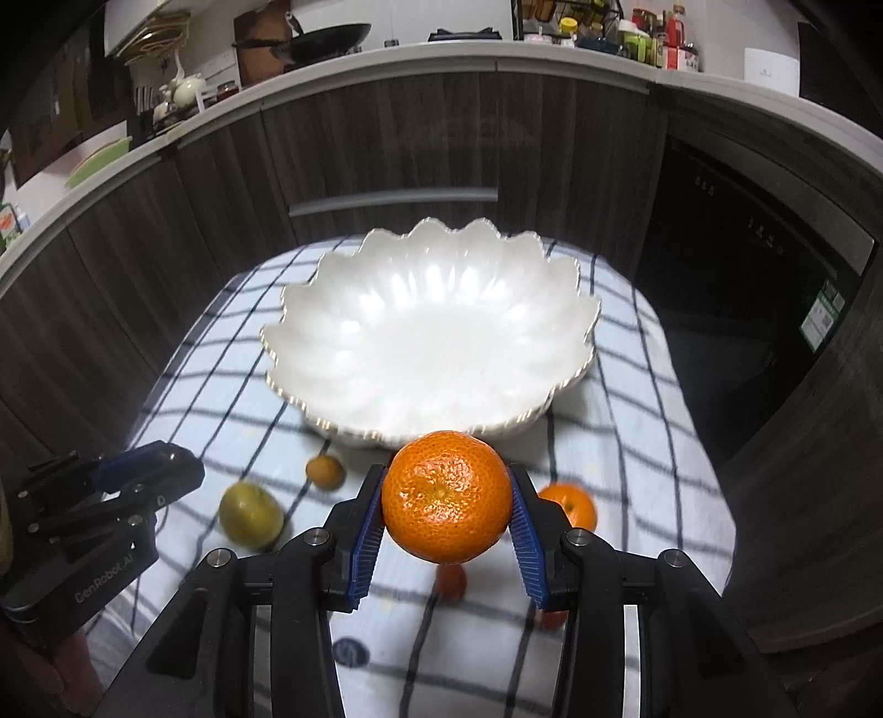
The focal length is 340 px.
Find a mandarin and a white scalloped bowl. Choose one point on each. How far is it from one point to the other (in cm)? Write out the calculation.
Mandarin: pixel (446, 496), depth ≈ 9.2 cm
White scalloped bowl: pixel (569, 310), depth ≈ 27.5 cm
Offset in the image plane ≈ 14.2 cm
Depth offset = 27.5 - 9.2 = 18.3 cm
Distance = sqrt(offset in the image plane^2 + depth offset^2) = sqrt(14.2^2 + 18.3^2) = 23.2 cm
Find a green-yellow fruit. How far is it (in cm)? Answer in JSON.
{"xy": [251, 514], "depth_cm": 18.2}
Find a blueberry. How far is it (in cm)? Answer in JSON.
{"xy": [351, 653], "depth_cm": 14.7}
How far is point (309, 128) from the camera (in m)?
0.622
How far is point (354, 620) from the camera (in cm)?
17.1
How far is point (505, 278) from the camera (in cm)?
34.1
